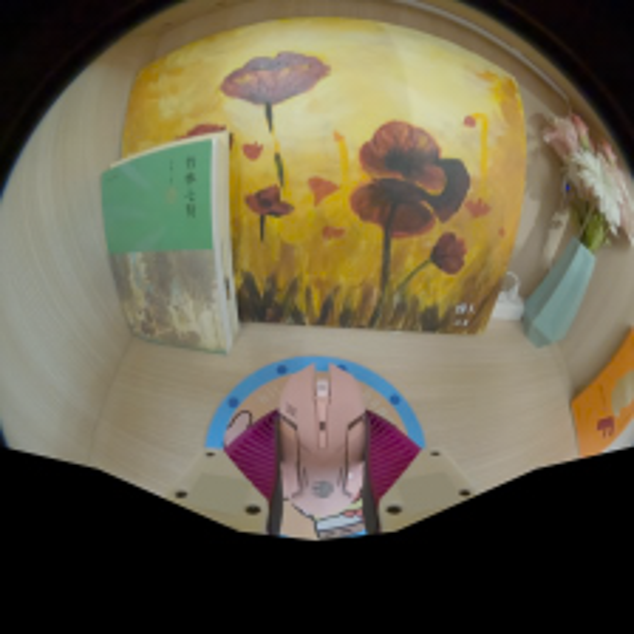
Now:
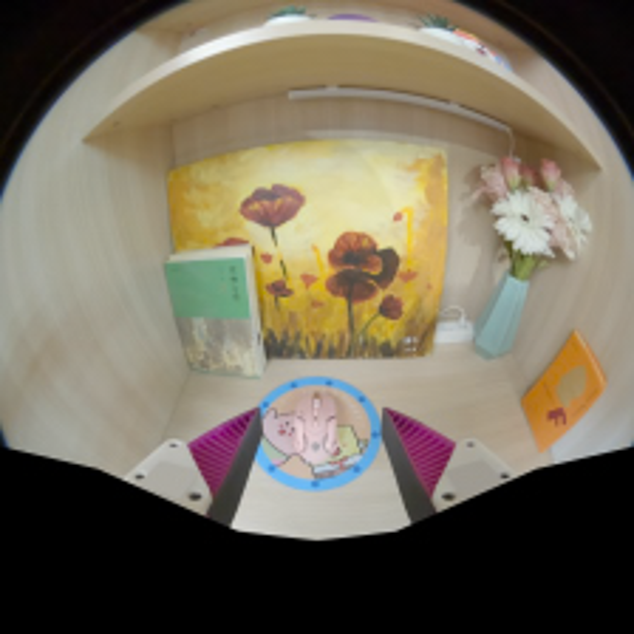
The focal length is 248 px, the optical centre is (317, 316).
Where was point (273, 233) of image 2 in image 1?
[268, 113]
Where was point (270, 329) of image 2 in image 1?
[247, 273]
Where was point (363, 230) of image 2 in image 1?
[420, 125]
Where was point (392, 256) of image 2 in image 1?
[460, 172]
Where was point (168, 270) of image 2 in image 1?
[104, 182]
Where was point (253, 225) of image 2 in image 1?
[238, 103]
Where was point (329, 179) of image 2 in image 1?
[370, 54]
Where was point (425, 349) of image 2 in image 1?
[479, 324]
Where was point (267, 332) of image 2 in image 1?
[242, 277]
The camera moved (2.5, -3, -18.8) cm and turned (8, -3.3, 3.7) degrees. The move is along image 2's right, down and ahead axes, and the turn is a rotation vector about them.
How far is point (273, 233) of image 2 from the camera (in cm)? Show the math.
Match in image 1: (268, 113)
Lens distortion: too large to triangulate
Estimated depth ≈ 38.8 cm
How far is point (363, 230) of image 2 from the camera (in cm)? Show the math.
Match in image 1: (420, 125)
Lens distortion: too large to triangulate
Estimated depth ≈ 37.2 cm
